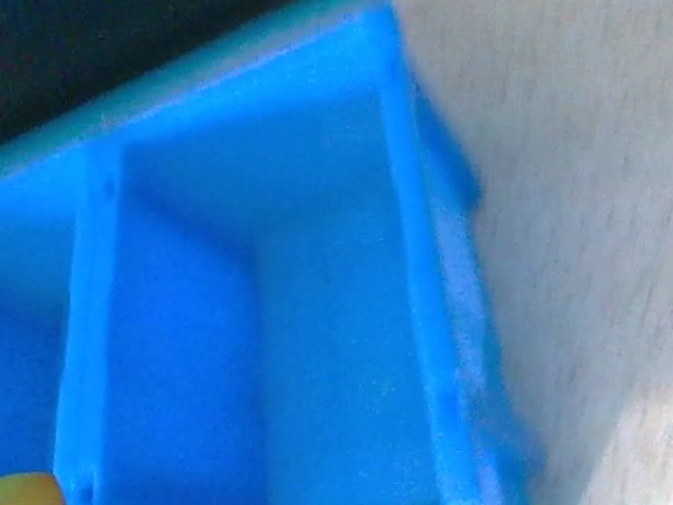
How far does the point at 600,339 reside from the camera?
296 mm

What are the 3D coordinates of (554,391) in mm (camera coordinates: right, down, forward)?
(97, 62, 297)

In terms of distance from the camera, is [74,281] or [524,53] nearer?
[74,281]

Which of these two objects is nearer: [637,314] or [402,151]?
[402,151]

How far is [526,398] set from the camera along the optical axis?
0.30 m

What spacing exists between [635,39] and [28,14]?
405 millimetres

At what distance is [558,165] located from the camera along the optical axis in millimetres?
338

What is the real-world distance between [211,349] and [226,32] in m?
0.29

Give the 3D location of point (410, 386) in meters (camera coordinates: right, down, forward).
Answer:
(0.036, 0.064, 0.327)

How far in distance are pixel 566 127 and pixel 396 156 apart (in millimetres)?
140

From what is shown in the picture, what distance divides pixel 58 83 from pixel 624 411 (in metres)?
0.48

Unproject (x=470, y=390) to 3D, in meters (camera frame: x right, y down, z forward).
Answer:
(0.042, 0.043, 0.213)

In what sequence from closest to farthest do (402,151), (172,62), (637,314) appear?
(402,151) < (637,314) < (172,62)

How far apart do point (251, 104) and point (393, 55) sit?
8.0 cm

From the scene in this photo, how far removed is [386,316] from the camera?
347mm

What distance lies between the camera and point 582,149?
33.5 cm

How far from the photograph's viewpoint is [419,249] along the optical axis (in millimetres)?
226

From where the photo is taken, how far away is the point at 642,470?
26.7 cm

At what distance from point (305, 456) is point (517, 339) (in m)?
0.12

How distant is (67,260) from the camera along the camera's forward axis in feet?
1.38

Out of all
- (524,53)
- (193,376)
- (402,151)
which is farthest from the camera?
(524,53)

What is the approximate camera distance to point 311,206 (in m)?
0.39

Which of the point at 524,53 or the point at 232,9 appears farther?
the point at 232,9
